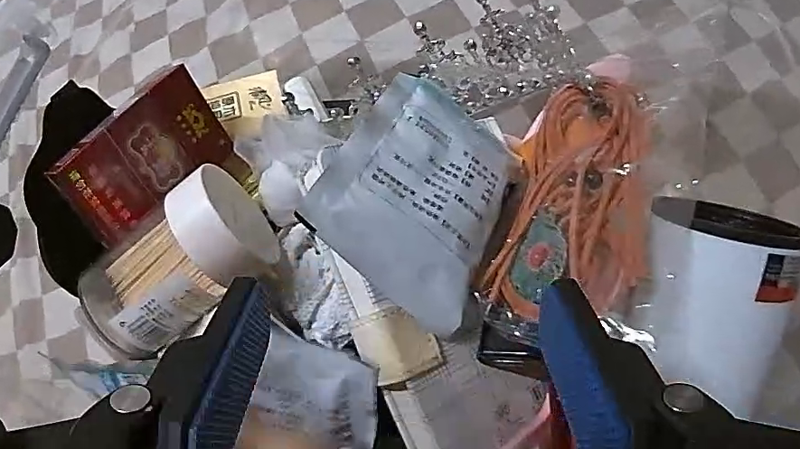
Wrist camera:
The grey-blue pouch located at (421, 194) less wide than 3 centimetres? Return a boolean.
False
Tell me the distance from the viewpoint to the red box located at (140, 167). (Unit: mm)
243 millimetres, roughly.
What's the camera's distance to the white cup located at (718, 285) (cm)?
Looks like 15.6 centimetres.
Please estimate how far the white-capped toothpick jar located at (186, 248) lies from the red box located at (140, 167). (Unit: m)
approx 0.073 metres
